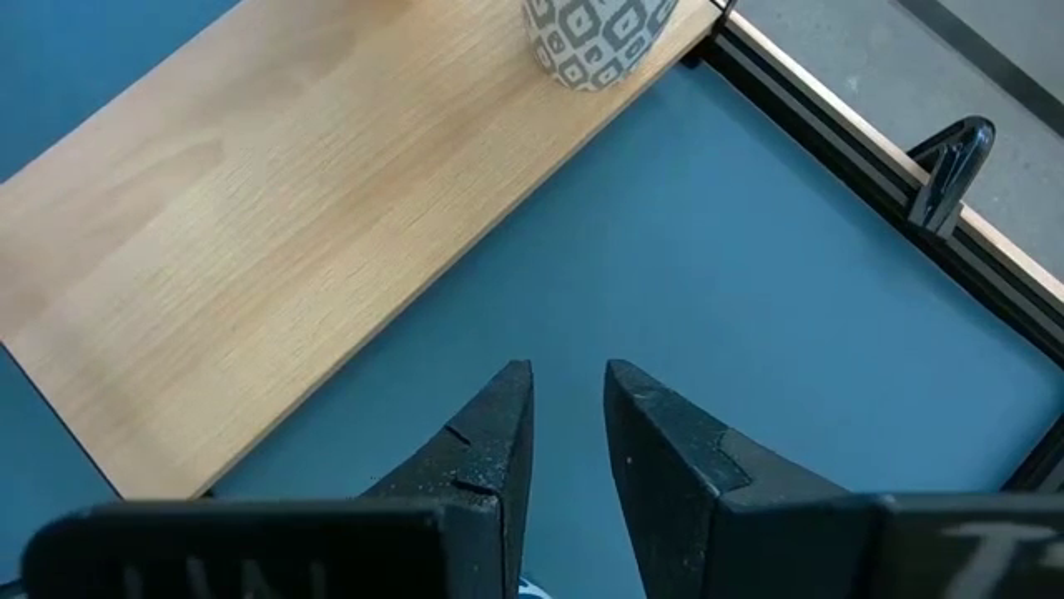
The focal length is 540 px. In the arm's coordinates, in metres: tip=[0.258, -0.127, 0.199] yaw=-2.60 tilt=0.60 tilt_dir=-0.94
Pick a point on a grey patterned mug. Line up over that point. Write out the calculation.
Grey patterned mug: pixel (592, 35)
Where the gripper would land: (570, 418)
Gap right in the image ≈ 0.011 m
Gap up in the image ≈ 0.167 m
Image right, in the arm's axes = (cos(yaw), sin(yaw)) = (cos(-2.60), sin(-2.60)) = (-0.857, -0.516)
Image up, in the arm's axes = (-sin(yaw), cos(yaw)) = (0.516, -0.857)
Move = gap right × image right + gap up × image up = 0.011 × (-0.857, -0.516) + 0.167 × (0.516, -0.857) = (0.077, -0.149) m
Goal = tip + move = (0.258, -0.127) + (0.077, -0.149) = (0.335, -0.276) m
Distance to move = √(0.077² + (-0.149)²) = 0.168 m
Lined up to begin with (within 0.02 m)? 0.168 ≥ 0.02, so no
